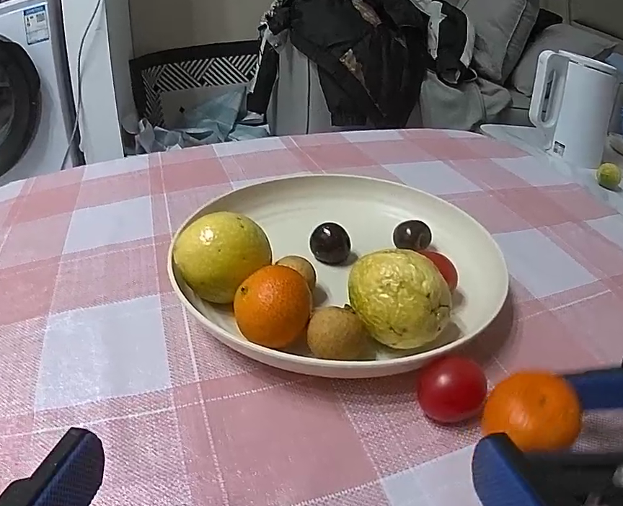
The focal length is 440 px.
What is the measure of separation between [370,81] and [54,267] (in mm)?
1316

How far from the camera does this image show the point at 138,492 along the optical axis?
0.598 ft

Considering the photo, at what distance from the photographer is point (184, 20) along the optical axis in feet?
5.95

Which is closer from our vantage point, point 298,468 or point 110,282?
point 298,468

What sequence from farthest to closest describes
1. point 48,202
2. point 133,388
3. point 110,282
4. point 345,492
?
point 48,202, point 110,282, point 133,388, point 345,492

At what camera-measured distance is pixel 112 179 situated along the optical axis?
0.51m

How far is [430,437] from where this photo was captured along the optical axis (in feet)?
0.72

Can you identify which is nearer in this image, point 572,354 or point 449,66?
point 572,354

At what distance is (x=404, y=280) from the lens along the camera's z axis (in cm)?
24.2

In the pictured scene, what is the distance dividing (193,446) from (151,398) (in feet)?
0.15

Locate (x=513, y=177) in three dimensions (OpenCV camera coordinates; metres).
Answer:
(0.269, -0.106, 0.545)

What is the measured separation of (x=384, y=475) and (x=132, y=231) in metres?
0.32

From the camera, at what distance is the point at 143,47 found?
1829mm

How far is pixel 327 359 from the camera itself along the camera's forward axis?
0.24 meters

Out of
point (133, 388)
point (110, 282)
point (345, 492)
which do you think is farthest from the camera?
point (110, 282)

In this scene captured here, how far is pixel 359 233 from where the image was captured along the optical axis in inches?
14.98

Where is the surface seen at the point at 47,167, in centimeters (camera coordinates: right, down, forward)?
(-104.9, -37.3, 153.5)

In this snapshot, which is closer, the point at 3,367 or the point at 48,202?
the point at 3,367

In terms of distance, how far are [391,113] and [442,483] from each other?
1446 mm

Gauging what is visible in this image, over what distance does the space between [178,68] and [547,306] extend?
82.05 inches

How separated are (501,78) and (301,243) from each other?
169.8cm

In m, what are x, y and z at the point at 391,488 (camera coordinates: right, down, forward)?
(0.041, 0.113, 0.192)

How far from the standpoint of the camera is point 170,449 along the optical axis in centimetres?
20.7
